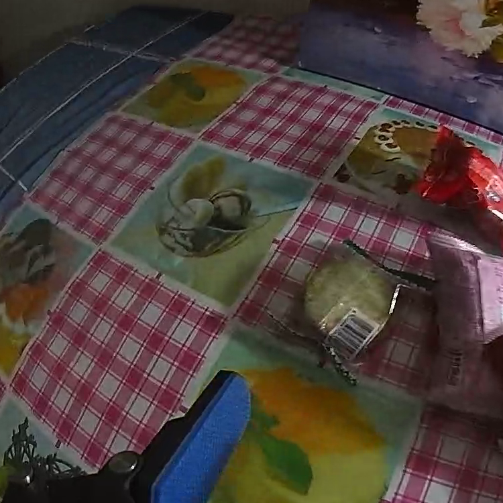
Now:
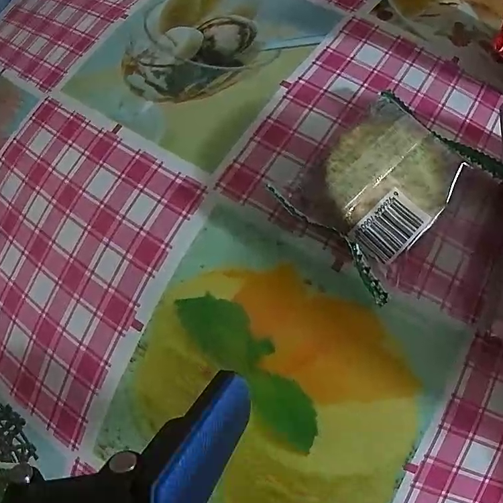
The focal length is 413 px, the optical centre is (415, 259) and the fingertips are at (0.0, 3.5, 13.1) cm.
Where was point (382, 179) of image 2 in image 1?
[344, 302]
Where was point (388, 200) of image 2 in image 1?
[349, 316]
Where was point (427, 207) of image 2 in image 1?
[376, 318]
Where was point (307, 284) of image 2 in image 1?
[300, 377]
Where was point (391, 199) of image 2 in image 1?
[351, 315]
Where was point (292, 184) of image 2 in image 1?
[285, 311]
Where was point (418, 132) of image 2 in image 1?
[367, 266]
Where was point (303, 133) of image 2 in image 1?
[291, 276]
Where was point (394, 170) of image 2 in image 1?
[351, 295]
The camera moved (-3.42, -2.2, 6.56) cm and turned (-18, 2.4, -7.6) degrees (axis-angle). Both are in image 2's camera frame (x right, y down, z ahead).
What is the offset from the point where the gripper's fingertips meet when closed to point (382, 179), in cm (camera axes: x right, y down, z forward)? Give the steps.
In image 1: (344, 302)
Lens distortion: small
With the camera's turn undone = (344, 302) rotated by (18, -2.4, 7.6) degrees = (328, 160)
Shift in x = 328 - 382 = -54 px
Pixels from centre = 328 - 415 = -87 px
Depth = (focal length * move right - pixels from centre * move ahead) / shift = (413 * (-3.42) - (-87) * 6.56) / (-54) = (-1412.46 - (-570.72)) / (-54) = -841.74 / (-54) = 15.6 cm
Right of the camera = (x - centre x) * depth / focal length = (382 - 415) * 15.6 / 413 = -1.2 cm
Down from the camera = (y - centre y) * depth / focal length = (179 - 259) * 15.6 / 413 = -3.0 cm
From the fingertips = (right, down, depth) - fingertips = (-1.2, -3.0, 15.6) - (0.0, 3.5, 13.1) = (-1.2, -6.5, 2.5) cm
Would the fingertips close on that exact spot? no
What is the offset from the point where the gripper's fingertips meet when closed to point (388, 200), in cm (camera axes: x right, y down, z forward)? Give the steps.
In image 1: (349, 316)
Lens distortion: small
With the camera's turn undone = (349, 316) rotated by (18, -2.4, 7.6) degrees = (332, 175)
Shift in x = 332 - 388 = -56 px
Pixels from centre = 332 - 415 = -83 px
Depth = (focal length * move right - pixels from centre * move ahead) / shift = (413 * (-3.42) - (-83) * 6.56) / (-56) = (-1412.46 - (-544.48)) / (-56) = -867.98 / (-56) = 15.5 cm
Right of the camera = (x - centre x) * depth / focal length = (388 - 415) * 15.5 / 413 = -1.0 cm
Down from the camera = (y - centre y) * depth / focal length = (200 - 259) * 15.5 / 413 = -2.2 cm
From the fingertips = (right, down, depth) - fingertips = (-1.0, -2.2, 15.5) - (0.0, 3.5, 13.1) = (-1.0, -5.7, 2.4) cm
Would the fingertips close on that exact spot? no
